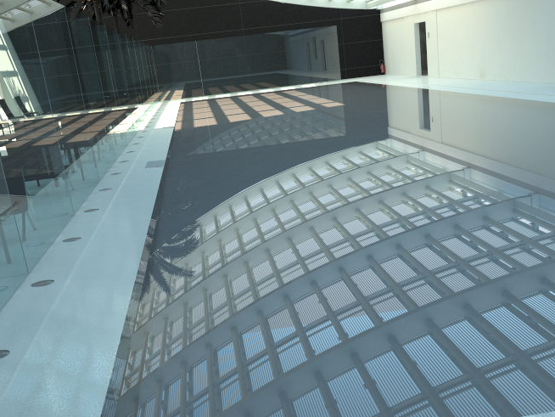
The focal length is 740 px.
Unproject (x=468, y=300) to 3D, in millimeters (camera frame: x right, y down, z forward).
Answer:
(1284, 609, 4888)

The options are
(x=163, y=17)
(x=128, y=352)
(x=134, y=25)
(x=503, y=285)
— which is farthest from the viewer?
(x=134, y=25)

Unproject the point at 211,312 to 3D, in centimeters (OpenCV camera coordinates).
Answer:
(-47, 74, 527)

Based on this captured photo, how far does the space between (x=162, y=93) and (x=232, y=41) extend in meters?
4.35

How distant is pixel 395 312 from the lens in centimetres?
483

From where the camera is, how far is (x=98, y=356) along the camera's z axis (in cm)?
467

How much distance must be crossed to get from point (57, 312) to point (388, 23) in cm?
3574

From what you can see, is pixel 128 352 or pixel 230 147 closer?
pixel 128 352

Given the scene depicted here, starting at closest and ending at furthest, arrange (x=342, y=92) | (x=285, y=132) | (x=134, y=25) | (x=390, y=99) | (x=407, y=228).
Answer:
1. (x=407, y=228)
2. (x=285, y=132)
3. (x=390, y=99)
4. (x=342, y=92)
5. (x=134, y=25)

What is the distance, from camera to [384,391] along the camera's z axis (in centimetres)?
370

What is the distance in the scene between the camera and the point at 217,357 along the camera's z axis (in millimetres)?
4426

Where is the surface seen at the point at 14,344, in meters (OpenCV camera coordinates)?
(-1.77, 0.91, 4.97)

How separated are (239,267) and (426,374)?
2.83 meters

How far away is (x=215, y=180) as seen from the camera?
1140 centimetres

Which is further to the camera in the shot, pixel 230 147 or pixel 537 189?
pixel 230 147

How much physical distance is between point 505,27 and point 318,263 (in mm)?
20791

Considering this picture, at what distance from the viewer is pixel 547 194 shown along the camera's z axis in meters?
7.81

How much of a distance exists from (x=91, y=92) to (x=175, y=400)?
10116mm

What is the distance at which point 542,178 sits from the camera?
8.64 metres

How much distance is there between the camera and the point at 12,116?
7.34 metres

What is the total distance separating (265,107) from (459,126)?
41.2 ft

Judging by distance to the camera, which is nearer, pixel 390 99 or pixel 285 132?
pixel 285 132

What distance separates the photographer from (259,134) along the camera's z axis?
57.2 ft
